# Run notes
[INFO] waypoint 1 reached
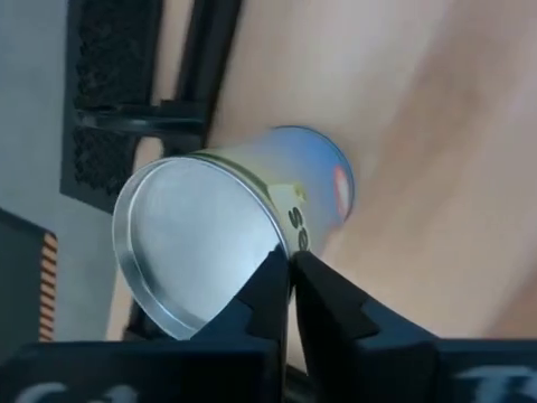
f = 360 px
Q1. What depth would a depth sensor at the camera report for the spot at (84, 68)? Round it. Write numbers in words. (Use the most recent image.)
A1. Twenty-two centimetres.

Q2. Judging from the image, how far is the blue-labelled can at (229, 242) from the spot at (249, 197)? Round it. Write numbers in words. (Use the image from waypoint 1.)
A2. Two centimetres.

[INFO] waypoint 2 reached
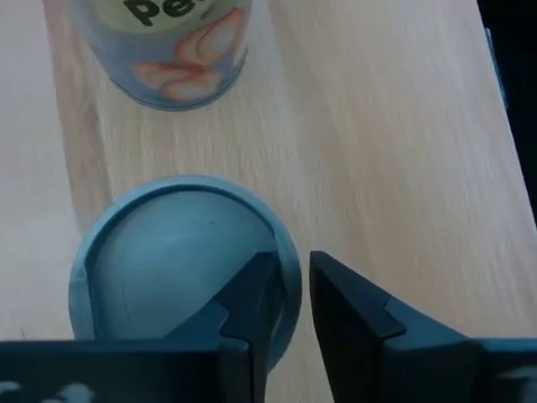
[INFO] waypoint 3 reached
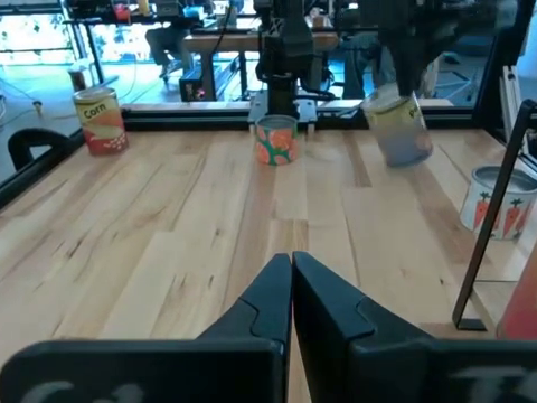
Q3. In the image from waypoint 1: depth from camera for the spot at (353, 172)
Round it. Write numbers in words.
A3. Twenty centimetres.

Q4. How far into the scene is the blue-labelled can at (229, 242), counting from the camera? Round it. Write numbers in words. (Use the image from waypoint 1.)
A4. Twelve centimetres.

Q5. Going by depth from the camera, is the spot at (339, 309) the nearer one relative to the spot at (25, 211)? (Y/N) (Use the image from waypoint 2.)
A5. Y.

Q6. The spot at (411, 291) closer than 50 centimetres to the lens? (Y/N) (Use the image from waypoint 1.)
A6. Y.

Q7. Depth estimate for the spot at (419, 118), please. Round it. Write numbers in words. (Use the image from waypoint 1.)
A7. Eighteen centimetres.

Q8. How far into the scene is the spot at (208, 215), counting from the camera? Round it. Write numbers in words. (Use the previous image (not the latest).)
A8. Twelve centimetres.

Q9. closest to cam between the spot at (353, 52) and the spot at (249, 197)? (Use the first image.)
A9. The spot at (249, 197).

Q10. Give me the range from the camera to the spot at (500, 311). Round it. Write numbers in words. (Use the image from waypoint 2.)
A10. Seventeen centimetres.

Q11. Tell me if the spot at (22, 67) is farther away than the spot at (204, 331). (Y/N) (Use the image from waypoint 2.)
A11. Y.

